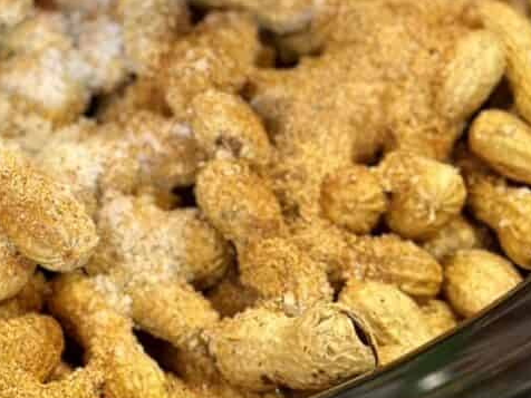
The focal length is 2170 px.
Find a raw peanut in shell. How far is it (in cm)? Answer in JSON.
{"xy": [291, 349], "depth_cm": 43.8}
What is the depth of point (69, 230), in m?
0.459
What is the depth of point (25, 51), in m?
0.531
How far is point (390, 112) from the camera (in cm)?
49.9
